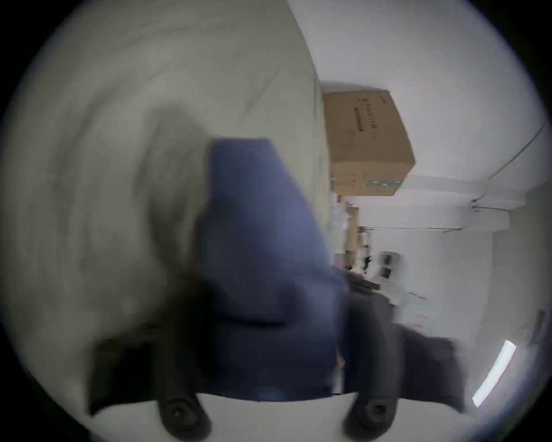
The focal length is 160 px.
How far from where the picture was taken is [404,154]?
61.3cm

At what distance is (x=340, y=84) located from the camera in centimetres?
76.3
